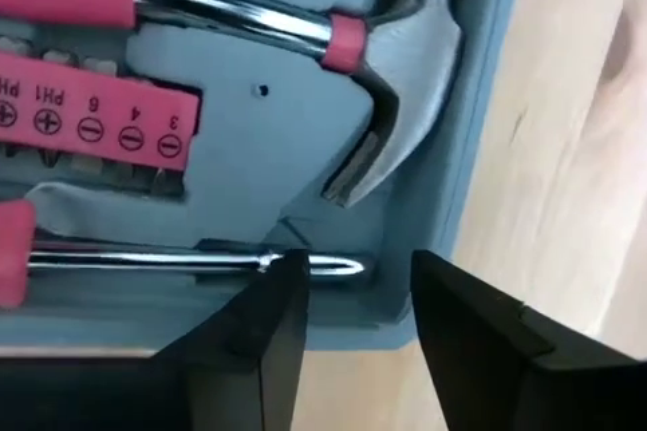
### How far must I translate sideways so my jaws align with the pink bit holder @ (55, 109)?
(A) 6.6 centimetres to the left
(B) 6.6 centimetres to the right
A

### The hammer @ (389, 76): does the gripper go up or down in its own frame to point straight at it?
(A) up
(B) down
A

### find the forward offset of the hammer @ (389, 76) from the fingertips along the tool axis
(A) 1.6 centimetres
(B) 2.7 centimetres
A

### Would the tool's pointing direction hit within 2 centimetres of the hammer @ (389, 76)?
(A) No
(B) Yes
A

